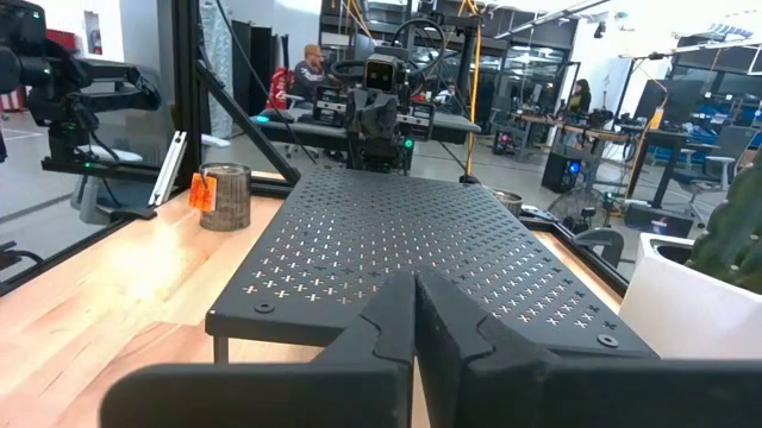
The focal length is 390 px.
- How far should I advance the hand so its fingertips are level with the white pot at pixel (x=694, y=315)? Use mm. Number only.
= 149
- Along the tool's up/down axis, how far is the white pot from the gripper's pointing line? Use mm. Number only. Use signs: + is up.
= -116
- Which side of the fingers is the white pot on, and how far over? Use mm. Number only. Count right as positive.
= +229
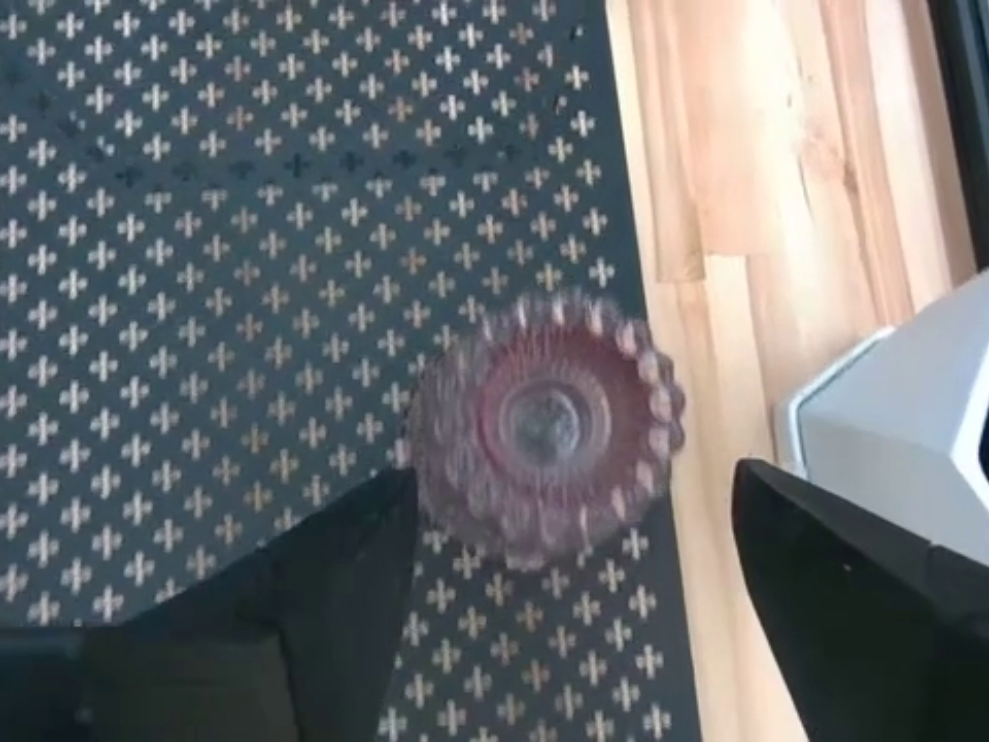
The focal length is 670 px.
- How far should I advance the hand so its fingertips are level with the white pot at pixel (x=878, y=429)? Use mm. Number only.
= 129
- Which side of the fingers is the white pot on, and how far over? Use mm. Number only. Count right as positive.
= +124
